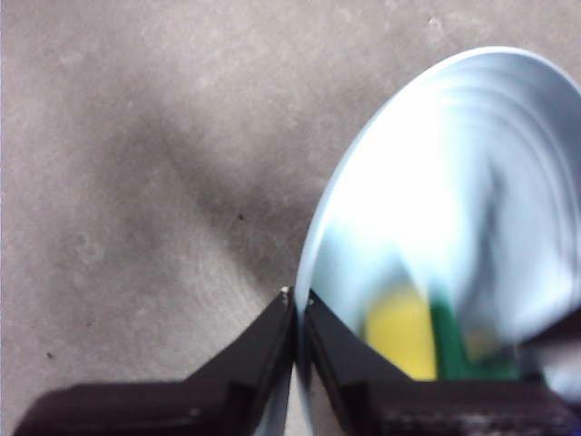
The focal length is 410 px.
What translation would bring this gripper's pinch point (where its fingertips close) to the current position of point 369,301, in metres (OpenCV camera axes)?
(0.028, 0.005, 0.027)

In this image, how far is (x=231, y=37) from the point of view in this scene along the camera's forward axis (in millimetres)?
328

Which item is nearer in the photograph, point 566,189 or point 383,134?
point 383,134

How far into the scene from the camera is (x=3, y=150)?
0.29m

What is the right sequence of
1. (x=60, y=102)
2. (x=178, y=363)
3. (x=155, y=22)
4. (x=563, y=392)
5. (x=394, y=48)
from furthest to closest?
(x=394, y=48) → (x=155, y=22) → (x=60, y=102) → (x=178, y=363) → (x=563, y=392)

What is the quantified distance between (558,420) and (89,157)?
310 mm

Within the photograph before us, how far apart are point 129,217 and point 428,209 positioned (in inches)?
8.16

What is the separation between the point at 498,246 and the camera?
0.19 meters

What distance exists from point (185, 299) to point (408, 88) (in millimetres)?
203

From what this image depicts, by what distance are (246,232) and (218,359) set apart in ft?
0.68

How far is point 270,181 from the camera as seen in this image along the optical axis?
0.997 ft

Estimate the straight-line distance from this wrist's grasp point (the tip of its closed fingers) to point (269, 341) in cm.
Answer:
3.8

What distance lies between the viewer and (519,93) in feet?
0.56

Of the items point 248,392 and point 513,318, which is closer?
point 248,392

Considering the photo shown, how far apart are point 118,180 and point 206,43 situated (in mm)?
128

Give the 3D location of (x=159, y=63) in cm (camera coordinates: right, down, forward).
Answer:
(-10.6, -11.9, 31.6)

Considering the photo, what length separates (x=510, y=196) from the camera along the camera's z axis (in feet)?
0.61

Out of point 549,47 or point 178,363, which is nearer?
point 178,363

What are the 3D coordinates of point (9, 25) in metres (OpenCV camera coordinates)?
(-0.217, -0.146, 0.309)

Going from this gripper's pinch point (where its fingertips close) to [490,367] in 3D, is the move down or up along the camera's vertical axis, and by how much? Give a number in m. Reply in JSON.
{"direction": "down", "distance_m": 0.035}

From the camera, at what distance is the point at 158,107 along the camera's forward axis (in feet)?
1.01

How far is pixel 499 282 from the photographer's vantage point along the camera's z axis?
0.612ft

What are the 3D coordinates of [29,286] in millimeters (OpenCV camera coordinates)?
(-176, 44, 272)

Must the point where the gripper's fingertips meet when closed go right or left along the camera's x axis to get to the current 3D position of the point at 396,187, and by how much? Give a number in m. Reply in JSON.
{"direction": "right", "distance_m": 0.038}

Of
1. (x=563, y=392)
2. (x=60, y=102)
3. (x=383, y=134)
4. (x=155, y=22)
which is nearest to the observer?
(x=383, y=134)

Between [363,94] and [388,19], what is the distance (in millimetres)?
75

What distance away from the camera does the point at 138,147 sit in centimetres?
29.9
